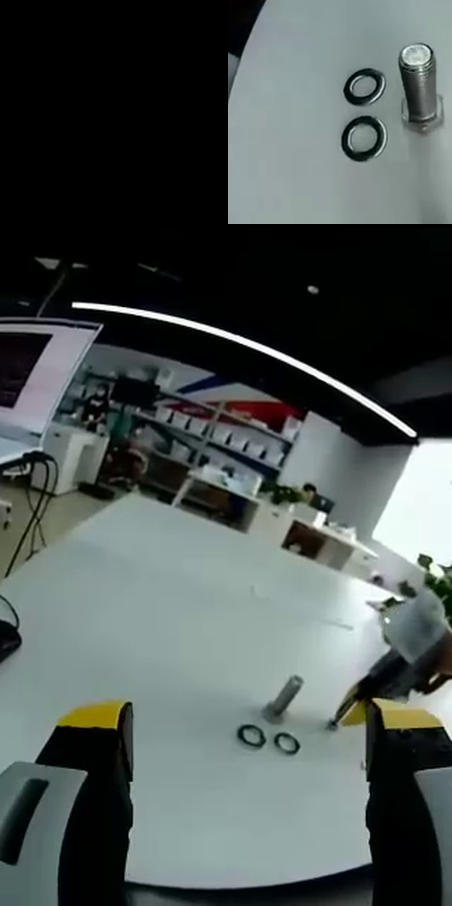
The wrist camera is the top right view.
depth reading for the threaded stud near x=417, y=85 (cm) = 12
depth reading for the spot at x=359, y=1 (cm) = 27
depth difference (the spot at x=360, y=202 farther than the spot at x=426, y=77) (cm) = 4
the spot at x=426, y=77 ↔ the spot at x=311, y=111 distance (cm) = 12
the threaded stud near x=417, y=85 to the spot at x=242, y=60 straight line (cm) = 27
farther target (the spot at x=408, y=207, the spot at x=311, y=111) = spot at x=311, y=111
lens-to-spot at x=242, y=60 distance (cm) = 31
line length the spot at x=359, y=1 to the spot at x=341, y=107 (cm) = 15
